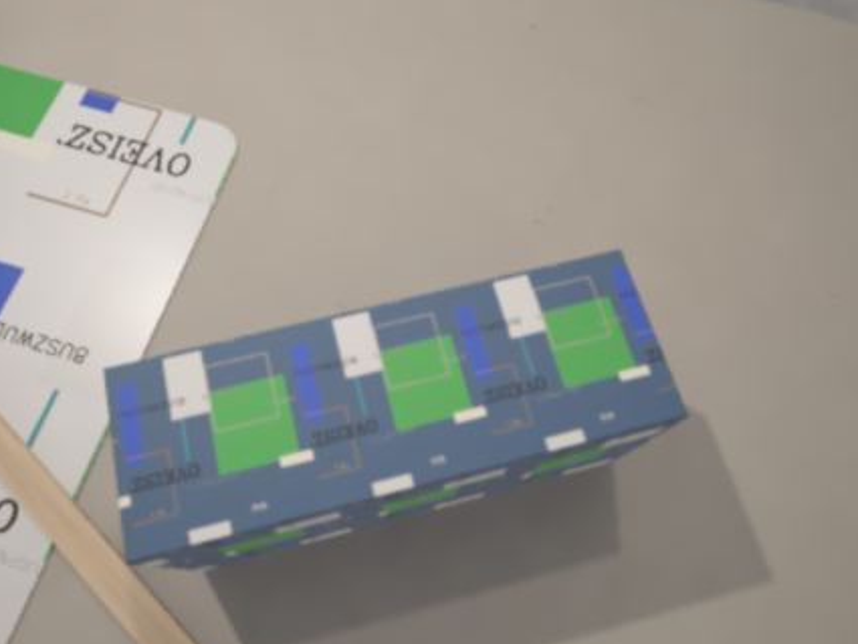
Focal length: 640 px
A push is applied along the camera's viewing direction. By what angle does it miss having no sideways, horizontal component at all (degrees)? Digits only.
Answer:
23
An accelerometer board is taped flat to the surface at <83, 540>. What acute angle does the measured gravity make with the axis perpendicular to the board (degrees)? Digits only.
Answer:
1
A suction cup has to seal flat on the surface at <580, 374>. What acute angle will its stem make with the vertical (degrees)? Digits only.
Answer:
0
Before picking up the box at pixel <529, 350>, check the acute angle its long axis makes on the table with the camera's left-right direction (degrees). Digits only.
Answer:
15
